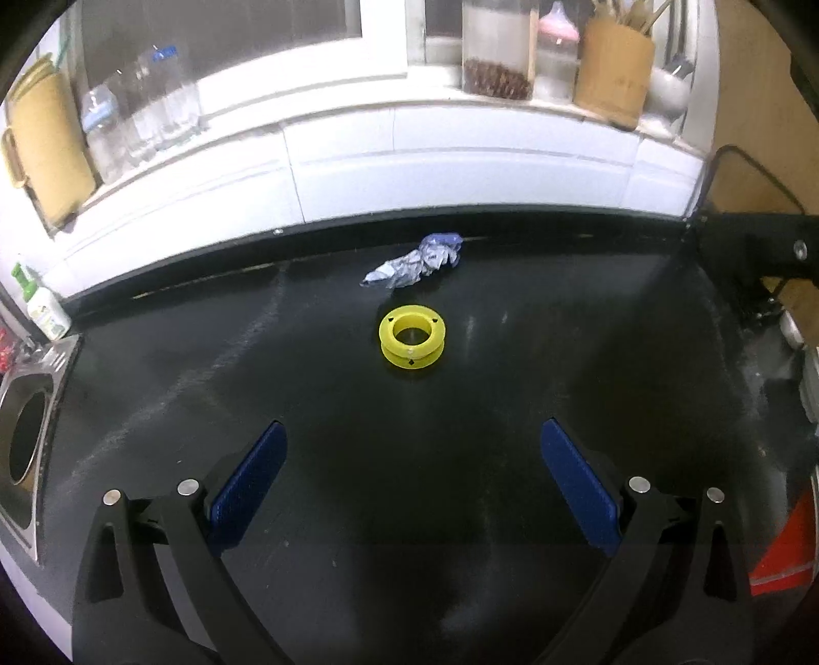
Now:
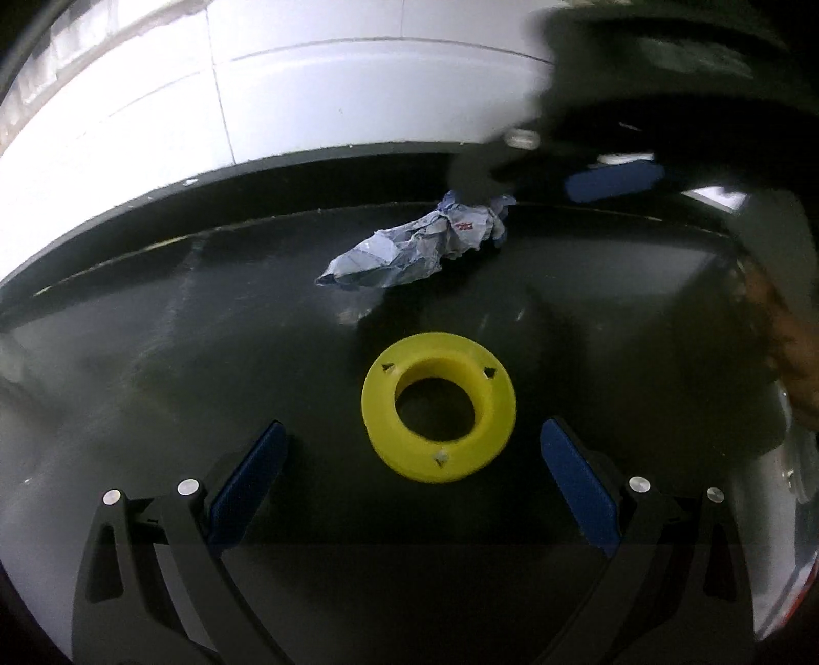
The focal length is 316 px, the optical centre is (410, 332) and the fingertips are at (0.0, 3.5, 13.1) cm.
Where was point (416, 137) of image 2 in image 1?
[409, 206]
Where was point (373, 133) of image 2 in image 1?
[383, 205]
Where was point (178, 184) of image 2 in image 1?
[269, 232]
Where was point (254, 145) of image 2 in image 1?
[316, 212]
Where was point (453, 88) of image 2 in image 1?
[427, 177]
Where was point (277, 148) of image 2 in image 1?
[330, 214]
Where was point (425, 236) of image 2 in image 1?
[408, 263]
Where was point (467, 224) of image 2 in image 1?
[432, 255]
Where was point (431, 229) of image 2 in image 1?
[412, 259]
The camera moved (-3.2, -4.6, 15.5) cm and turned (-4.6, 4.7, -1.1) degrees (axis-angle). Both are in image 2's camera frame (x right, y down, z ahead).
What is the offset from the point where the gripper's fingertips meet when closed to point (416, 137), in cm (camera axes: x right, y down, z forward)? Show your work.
In image 1: (409, 206)
Lens distortion: too large to triangulate
Estimated depth ≈ 18.2 cm
Right of the camera ≈ 0.4 cm
Down from the camera ≈ -13.1 cm
From the fingertips = (right, down, depth) − fingertips = (0.4, -13.1, 18.2) − (0.0, 3.5, 13.1) = (0.4, -16.6, 5.1) cm
Would the fingertips close on that exact spot? no
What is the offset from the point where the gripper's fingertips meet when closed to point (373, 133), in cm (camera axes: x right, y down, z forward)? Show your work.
In image 1: (383, 205)
Lens distortion: too large to triangulate
Estimated depth ≈ 17.4 cm
Right of the camera ≈ -2.4 cm
Down from the camera ≈ -12.9 cm
From the fingertips = (right, down, depth) − fingertips = (-2.4, -12.9, 17.4) − (0.0, 3.5, 13.1) = (-2.4, -16.4, 4.3) cm
Would the fingertips close on that exact spot? no
